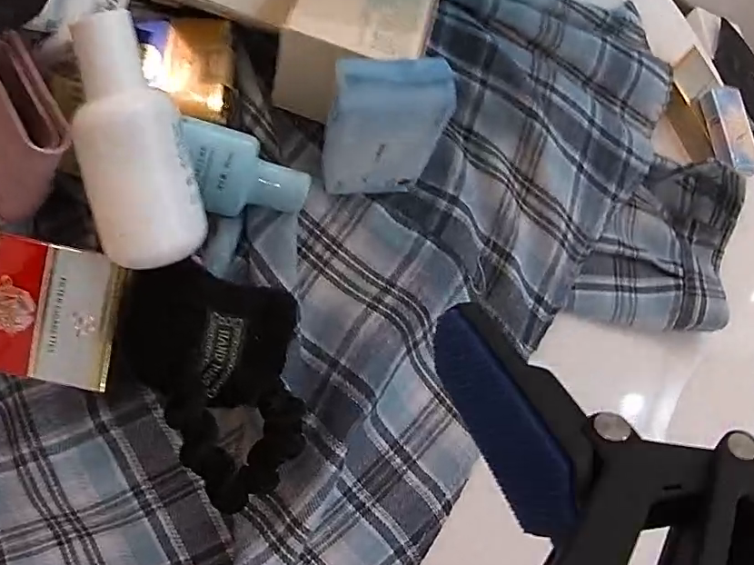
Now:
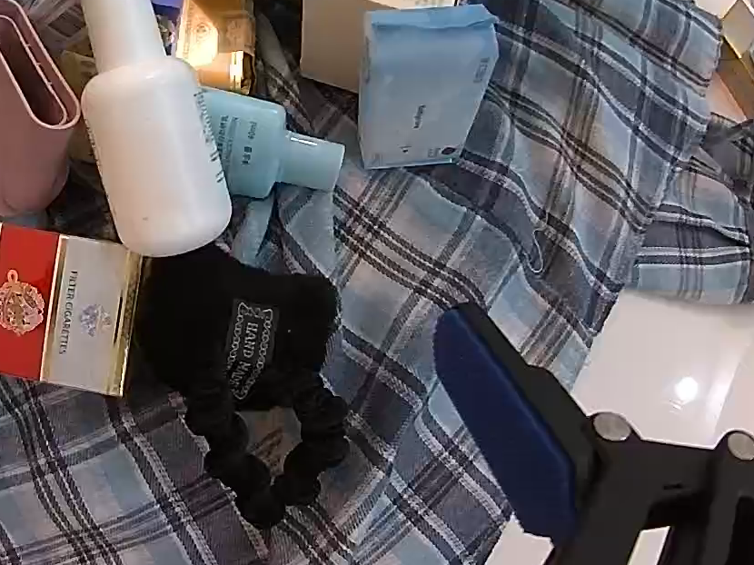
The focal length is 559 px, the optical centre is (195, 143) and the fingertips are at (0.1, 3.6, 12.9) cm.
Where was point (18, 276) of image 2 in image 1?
[11, 281]
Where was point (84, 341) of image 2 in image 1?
[70, 342]
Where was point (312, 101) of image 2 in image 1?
[281, 128]
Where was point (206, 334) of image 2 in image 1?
[182, 339]
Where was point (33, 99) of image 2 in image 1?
[26, 120]
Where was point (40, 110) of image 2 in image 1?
[33, 134]
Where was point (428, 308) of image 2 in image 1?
[379, 322]
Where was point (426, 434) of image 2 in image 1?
[373, 434]
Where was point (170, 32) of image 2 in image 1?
[154, 60]
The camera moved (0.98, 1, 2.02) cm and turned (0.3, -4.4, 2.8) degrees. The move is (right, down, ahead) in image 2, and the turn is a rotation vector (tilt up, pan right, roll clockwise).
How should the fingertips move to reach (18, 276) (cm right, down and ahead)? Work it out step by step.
Match in image 1: (11, 281)
Lens distortion: small
Corrected for the turn = (11, 281) rotated by (-0.3, 4.4, -2.8) degrees = (64, 289)
Disparity in x = 64 - 18 = 46 px
Pixels from centre = 64 - 195 = -131 px
Depth = (focal length * move right - pixels from centre * move ahead) / disparity = (559 * 0.98 - (-131) * 2.02) / 46 = (547.82 - (-264.62)) / 46 = 812.44 / 46 = 17.7 cm
Right of the camera: about -5.9 cm
Down from the camera: about 4.5 cm
Offset = (right, down, depth) - fingertips = (-5.9, 4.5, 17.7) - (0.1, 3.6, 12.9) = (-6.0, 0.9, 4.8) cm
If I closed now, would that point be between the fingertips? no
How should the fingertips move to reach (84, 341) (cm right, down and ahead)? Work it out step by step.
Match in image 1: (70, 342)
Lens distortion: small
Corrected for the turn = (70, 342) rotated by (-0.3, 4.4, -2.8) degrees = (124, 347)
Disparity in x = 124 - 84 = 40 px
Pixels from centre = 124 - 195 = -71 px
Depth = (focal length * move right - pixels from centre * move ahead) / disparity = (559 * 0.98 - (-71) * 2.02) / 40 = (547.82 - (-143.42)) / 40 = 691.24 / 40 = 17.3 cm
Right of the camera: about -3.7 cm
Down from the camera: about 6.5 cm
Offset = (right, down, depth) - fingertips = (-3.7, 6.5, 17.3) - (0.1, 3.6, 12.9) = (-3.8, 2.9, 4.4) cm
If I closed now, would that point be between the fingertips? no
